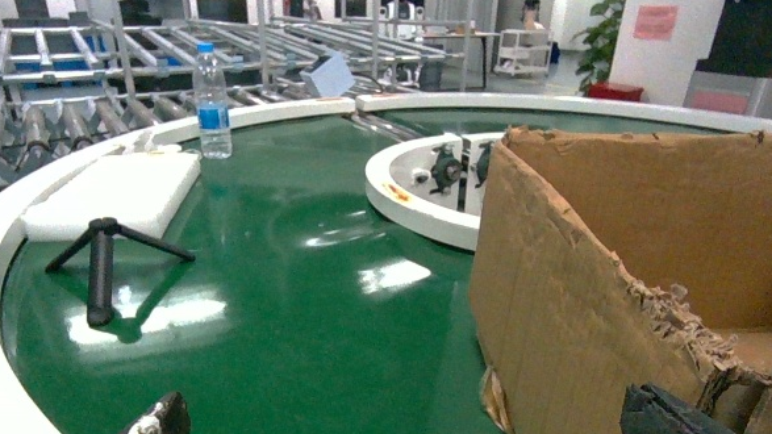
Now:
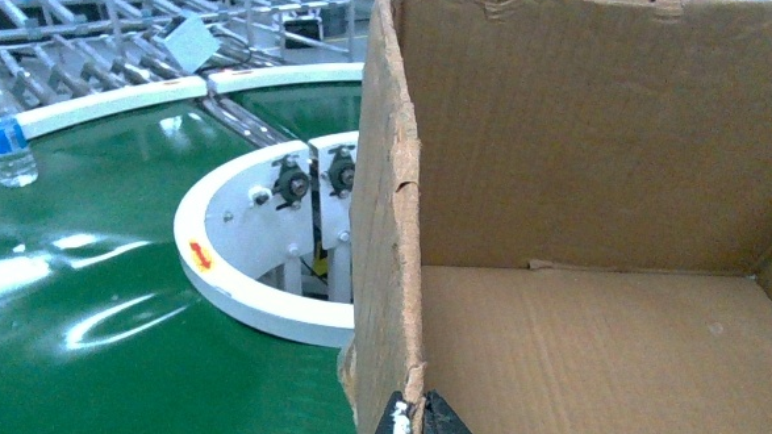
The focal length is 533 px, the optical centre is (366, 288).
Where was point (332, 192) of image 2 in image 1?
[477, 184]
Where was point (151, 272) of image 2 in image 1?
[346, 212]
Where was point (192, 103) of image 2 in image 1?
[342, 117]
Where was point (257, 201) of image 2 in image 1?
[418, 180]
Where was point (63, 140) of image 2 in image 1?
[244, 133]
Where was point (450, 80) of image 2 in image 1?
out of view
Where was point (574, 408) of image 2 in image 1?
out of view
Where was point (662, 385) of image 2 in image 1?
out of view
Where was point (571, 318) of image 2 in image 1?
out of view
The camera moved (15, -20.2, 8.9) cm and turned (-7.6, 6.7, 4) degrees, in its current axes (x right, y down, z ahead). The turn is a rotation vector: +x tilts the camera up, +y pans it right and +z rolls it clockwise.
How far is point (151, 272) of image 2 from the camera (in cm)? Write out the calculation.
Same point in image 1: (346, 212)
Lens distortion: small
Corrected for the turn = (346, 212) rotated by (7.6, -6.7, -4) degrees = (273, 141)
Shift in y = 141 - 272 = -131 px
Pixels from centre = 141 - 288 = -147 px
Depth = (focal length * move down - pixels from centre * move ahead) / shift = (533 * (-20.2) - (-147) * 8.9) / (-131) = (-10766.6 - (-1308.3)) / (-131) = -9458.3 / (-131) = 72.2 cm
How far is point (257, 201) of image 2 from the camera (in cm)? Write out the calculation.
Same point in image 1: (418, 180)
Lens distortion: small
Corrected for the turn = (418, 180) rotated by (7.6, -6.7, -4) degrees = (346, 103)
Shift in y = 103 - 201 = -98 px
Pixels from centre = 103 - 288 = -185 px
Depth = (focal length * move down - pixels from centre * move ahead) / shift = (533 * (-20.2) - (-185) * 8.9) / (-98) = (-10766.6 - (-1646.5)) / (-98) = -9120.1 / (-98) = 93.1 cm
